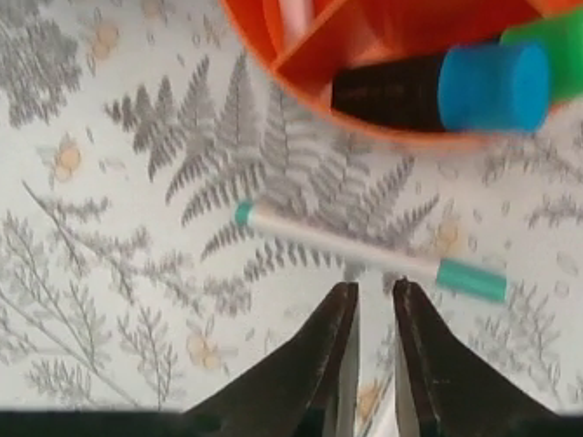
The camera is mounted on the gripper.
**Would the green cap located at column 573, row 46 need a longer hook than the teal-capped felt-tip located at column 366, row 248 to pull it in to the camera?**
no

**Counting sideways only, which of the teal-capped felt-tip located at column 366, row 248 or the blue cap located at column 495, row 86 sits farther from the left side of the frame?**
the blue cap

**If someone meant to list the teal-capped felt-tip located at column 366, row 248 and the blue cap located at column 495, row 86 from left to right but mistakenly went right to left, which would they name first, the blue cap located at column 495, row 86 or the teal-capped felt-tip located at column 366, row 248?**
the blue cap

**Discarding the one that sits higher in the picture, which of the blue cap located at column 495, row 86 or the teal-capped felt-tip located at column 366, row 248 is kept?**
the teal-capped felt-tip

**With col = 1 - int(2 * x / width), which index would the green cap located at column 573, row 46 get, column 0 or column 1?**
column 0

